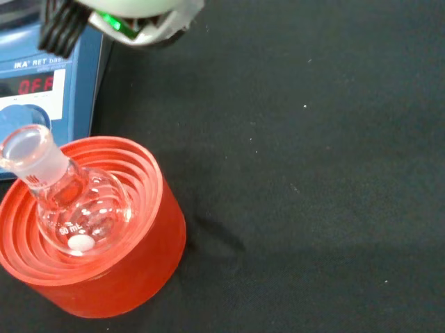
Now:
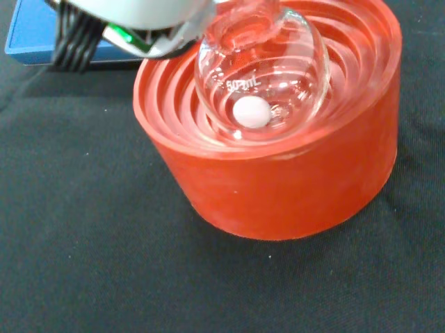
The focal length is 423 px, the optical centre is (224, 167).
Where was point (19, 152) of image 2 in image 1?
out of view
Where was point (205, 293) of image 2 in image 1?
out of view
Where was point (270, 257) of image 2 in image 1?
[107, 329]
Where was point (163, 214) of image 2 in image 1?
[31, 311]
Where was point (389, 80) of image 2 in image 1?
[154, 218]
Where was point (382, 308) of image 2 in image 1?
out of view
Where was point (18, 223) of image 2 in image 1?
out of view
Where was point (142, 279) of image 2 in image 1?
out of view
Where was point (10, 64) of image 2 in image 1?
out of view
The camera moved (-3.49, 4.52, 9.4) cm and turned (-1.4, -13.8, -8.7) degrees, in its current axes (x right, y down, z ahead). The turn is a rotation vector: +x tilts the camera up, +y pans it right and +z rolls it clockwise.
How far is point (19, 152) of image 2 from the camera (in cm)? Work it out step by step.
Same point in image 1: out of view, so can't triangulate
Estimated depth ≈ 23.6 cm
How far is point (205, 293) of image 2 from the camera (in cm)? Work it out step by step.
Same point in image 1: out of view, so can't triangulate
Estimated depth ≈ 15.4 cm
